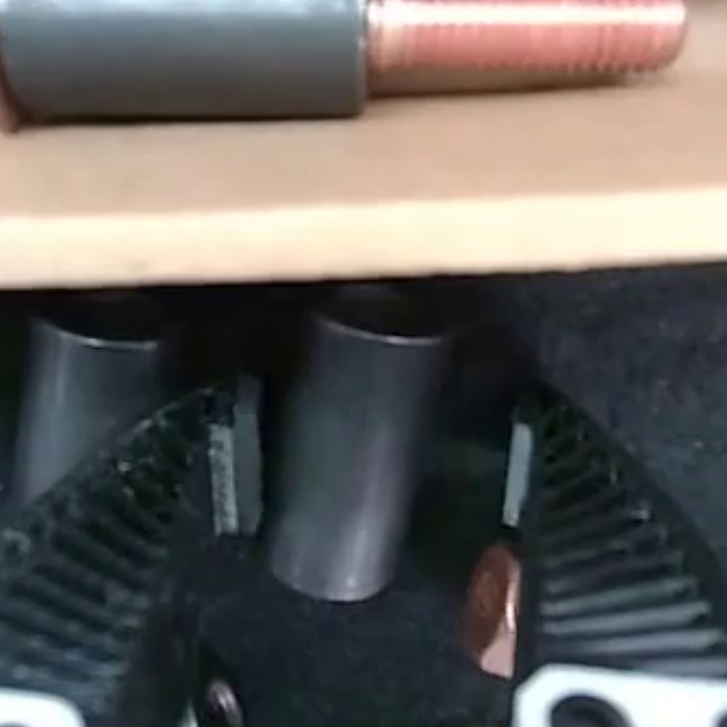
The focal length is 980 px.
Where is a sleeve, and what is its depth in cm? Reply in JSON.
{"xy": [352, 400], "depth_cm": 11.6}
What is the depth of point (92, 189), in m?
0.085
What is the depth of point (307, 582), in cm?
12.3
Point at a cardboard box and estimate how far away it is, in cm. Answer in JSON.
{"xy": [268, 192], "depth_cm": 8.2}
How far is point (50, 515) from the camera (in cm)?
10.0
